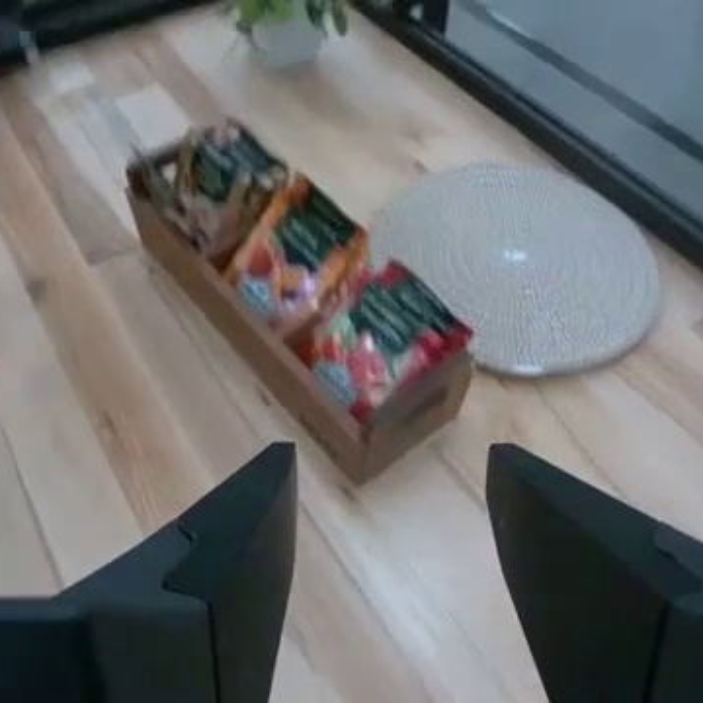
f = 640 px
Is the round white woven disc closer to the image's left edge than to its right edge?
no
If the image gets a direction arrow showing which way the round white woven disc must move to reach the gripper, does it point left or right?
left
